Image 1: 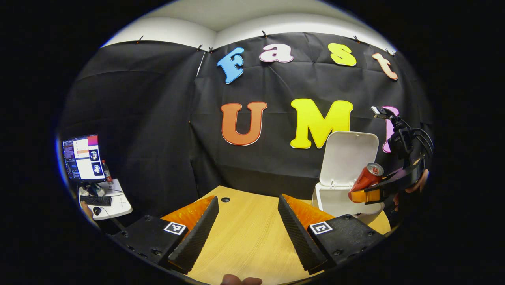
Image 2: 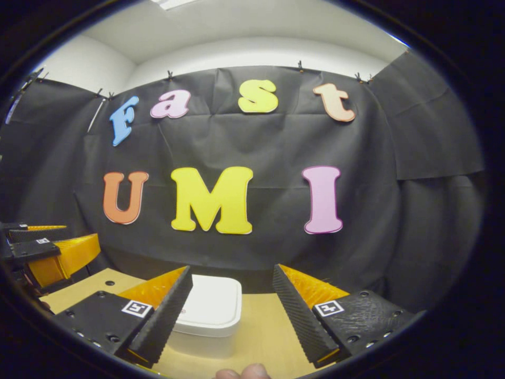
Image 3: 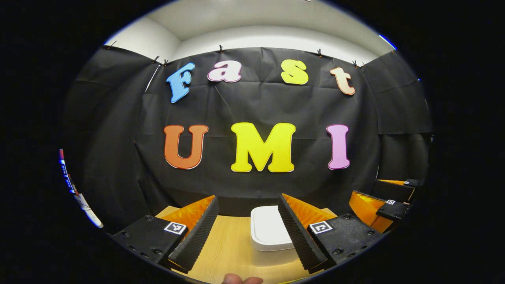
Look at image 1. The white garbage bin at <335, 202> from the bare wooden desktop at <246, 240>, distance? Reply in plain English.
The distance is about 344 mm.
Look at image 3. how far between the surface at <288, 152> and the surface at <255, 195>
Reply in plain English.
Around 315 mm.
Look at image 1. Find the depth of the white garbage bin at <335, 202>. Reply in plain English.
About 310 mm.
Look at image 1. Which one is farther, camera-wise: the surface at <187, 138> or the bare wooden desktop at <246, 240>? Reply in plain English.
The surface at <187, 138>.
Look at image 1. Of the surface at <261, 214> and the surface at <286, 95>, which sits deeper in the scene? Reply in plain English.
My answer is the surface at <286, 95>.
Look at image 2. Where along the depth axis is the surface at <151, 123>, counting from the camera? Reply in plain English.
Roughly 706 mm.
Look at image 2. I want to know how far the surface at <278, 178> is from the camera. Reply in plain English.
Around 664 mm.
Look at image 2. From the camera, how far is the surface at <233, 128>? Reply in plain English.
Depth: 704 mm.
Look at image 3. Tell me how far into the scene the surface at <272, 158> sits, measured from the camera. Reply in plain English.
I'd estimate 639 mm.
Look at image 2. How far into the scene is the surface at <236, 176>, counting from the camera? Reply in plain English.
About 671 mm from the camera.
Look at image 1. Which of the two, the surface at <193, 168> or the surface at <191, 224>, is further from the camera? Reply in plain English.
I think the surface at <193, 168>.
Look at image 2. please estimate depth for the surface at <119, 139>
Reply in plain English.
It's 683 mm away.
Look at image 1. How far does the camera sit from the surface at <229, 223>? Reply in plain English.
That's 424 mm.
